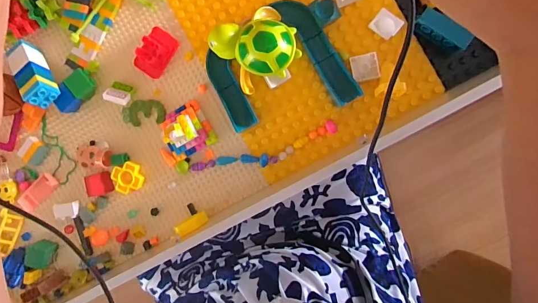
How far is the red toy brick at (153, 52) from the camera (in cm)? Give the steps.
Endpoints: (168, 32), (143, 73)
Physical size ≈ 6.5 cm
Size in pixels = √((168 - 143)² + (73 - 32)²) = 48 px
Focal length ≈ 350 px
Distance from the camera = focal length × physical size / size in pixels = 350 × 6.5 / 48 = 47.4 cm
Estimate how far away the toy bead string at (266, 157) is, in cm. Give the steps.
Endpoints: (180, 172), (338, 129)
Physical size ≈ 21.8 cm
Size in pixels = √((338 - 180)² + (172 - 129)²) = 164 px
Distance from the camera = focal length × physical size / size in pixels = 350 × 21.8 / 164 = 46.5 cm
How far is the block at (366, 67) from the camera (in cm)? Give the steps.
Endpoints: (350, 70), (379, 64)
Physical size ≈ 3.7 cm
Size in pixels = √((379 - 350)² + (70 - 64)²) = 30 px
Distance from the camera = focal length × physical size / size in pixels = 350 × 3.7 / 30 = 43.2 cm
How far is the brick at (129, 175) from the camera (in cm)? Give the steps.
Endpoints: (112, 183), (142, 172)
Physical size ≈ 4.4 cm
Size in pixels = √((142 - 112)² + (183 - 172)²) = 32 px
Distance from the camera = focal length × physical size / size in pixels = 350 × 4.4 / 32 = 48.1 cm
